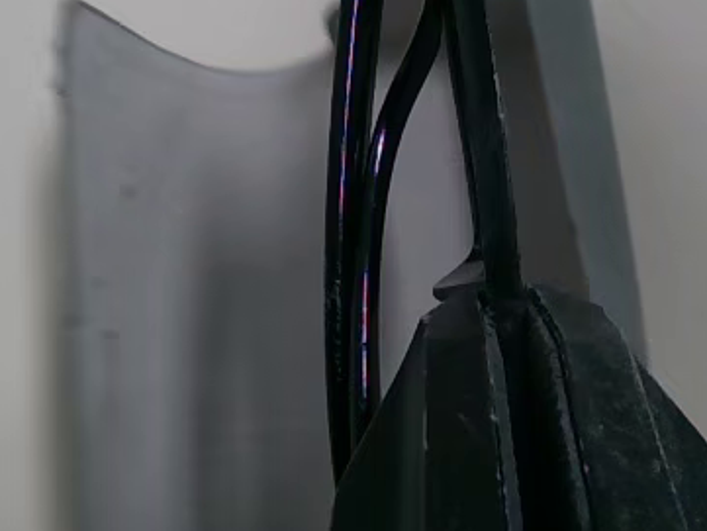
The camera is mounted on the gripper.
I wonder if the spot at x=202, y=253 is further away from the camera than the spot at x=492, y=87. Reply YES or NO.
YES
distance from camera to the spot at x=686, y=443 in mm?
64 mm
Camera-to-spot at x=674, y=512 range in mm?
59 mm
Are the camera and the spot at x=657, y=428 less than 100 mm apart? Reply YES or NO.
YES
